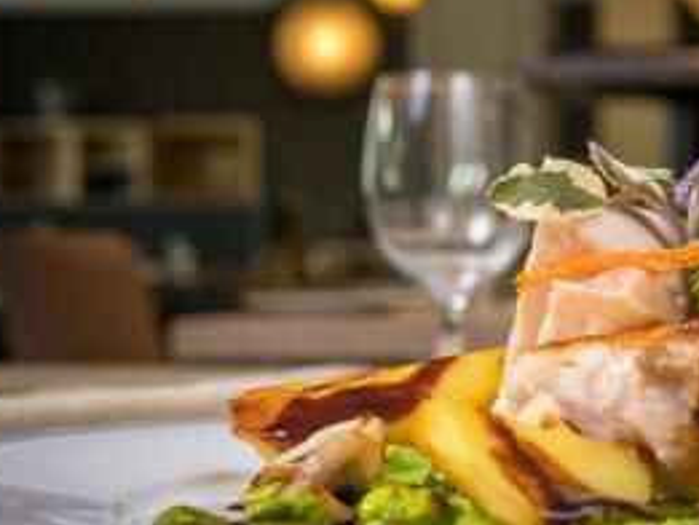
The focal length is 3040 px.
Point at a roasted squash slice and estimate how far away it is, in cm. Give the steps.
Position in the image: (362, 400)
Edges: (231, 427), (499, 370)
Apparent size = √((499 - 231)² + (427 - 370)²) = 274 px
Actual size ≈ 5.9 cm
Distance from the camera = focal length · actual size / apparent size = 3040 · 5.9 / 274 = 65.5 cm
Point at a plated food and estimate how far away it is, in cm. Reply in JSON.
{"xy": [678, 397], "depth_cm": 60.2}
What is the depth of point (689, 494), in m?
0.618
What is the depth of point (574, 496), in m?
0.578
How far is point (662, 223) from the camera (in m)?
0.662
